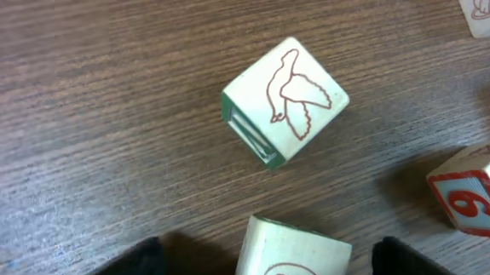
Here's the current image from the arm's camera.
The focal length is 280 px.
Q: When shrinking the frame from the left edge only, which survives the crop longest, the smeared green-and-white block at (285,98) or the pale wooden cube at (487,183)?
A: the pale wooden cube
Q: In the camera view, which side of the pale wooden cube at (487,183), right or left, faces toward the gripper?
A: left
